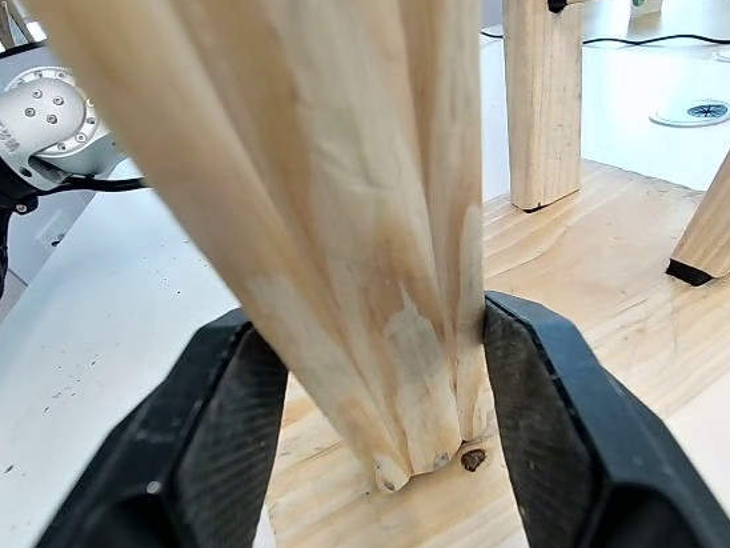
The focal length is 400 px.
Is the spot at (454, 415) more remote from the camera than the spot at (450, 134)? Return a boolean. True
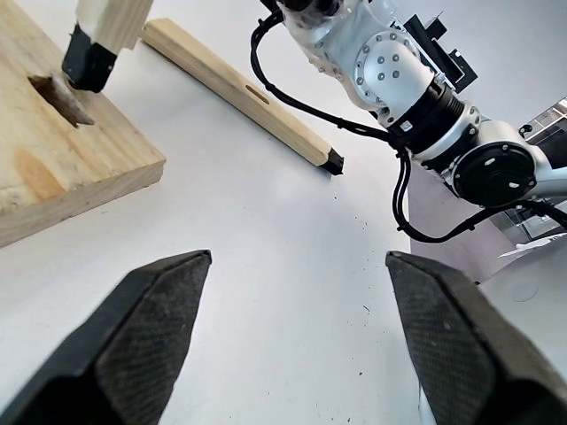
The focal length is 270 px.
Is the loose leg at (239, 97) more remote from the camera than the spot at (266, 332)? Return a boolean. True
